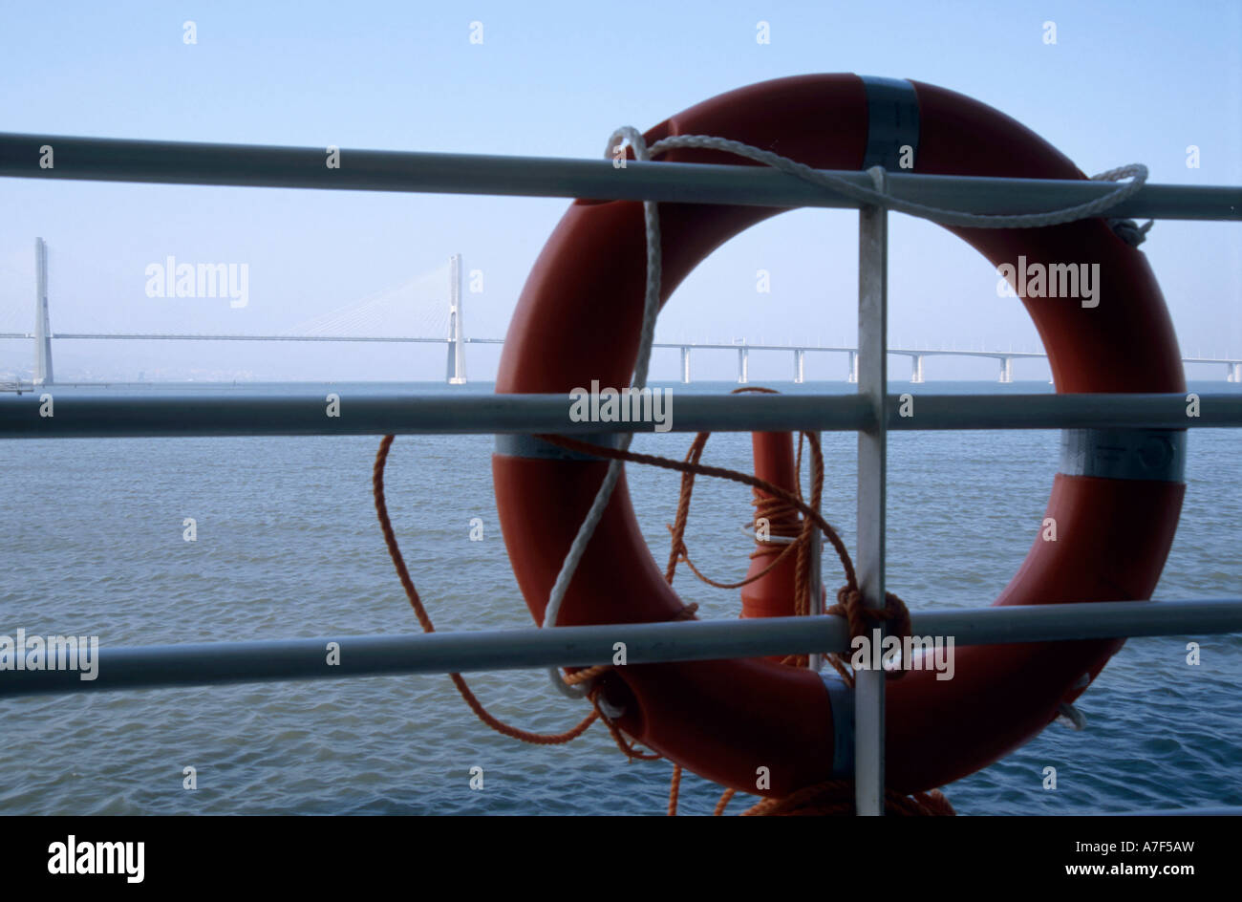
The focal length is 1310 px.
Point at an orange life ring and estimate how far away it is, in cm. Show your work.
Pixel: (1083, 497)
Edge pixels: (810, 79), (889, 785)
Size in pixels = √((889 - 810)² + (785 - 79)²) = 710 px
Real size ≈ 76.6 cm
Distance = focal length · real size / size in pixels = 1310 · 76.6 / 710 = 141.3 cm
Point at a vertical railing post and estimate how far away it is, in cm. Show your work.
Pixel: (869, 495)
Edge pixels: (869, 813), (885, 182)
Size in pixels = √((885 - 869)² + (813 - 182)²) = 631 px
Real size ≈ 56.6 cm
Distance = focal length · real size / size in pixels = 1310 · 56.6 / 631 = 117.5 cm
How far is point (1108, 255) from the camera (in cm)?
148.5
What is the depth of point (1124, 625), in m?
1.167
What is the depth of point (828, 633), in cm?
114.7
